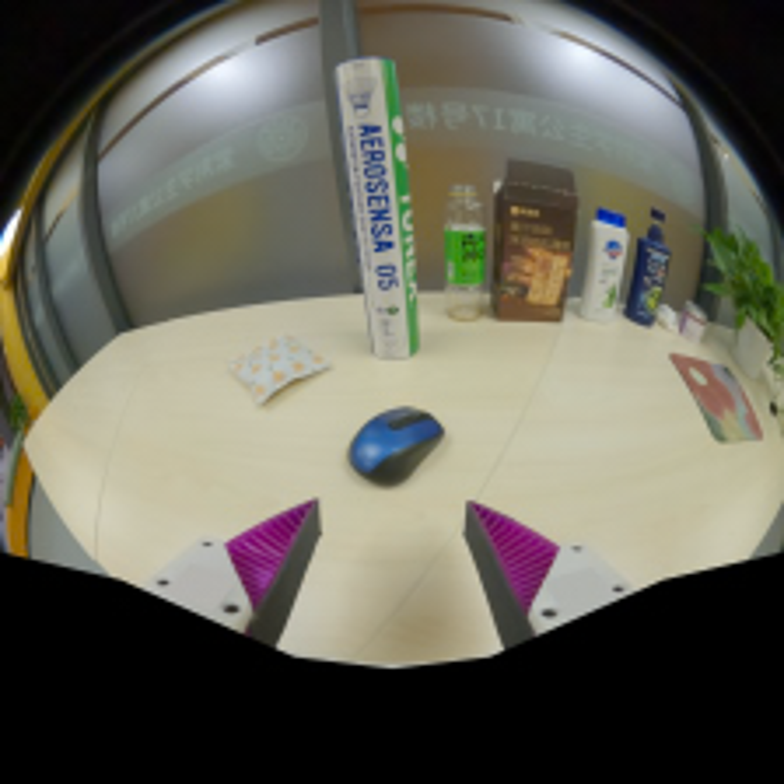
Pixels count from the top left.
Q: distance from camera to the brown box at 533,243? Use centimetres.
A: 36 centimetres
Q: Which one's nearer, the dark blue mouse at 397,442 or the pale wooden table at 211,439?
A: The dark blue mouse
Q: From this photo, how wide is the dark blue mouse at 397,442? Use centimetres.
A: 7 centimetres
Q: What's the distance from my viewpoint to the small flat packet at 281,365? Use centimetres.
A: 37 centimetres
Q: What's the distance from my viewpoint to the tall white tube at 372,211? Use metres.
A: 0.28 metres
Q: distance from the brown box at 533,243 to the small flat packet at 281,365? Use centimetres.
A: 38 centimetres
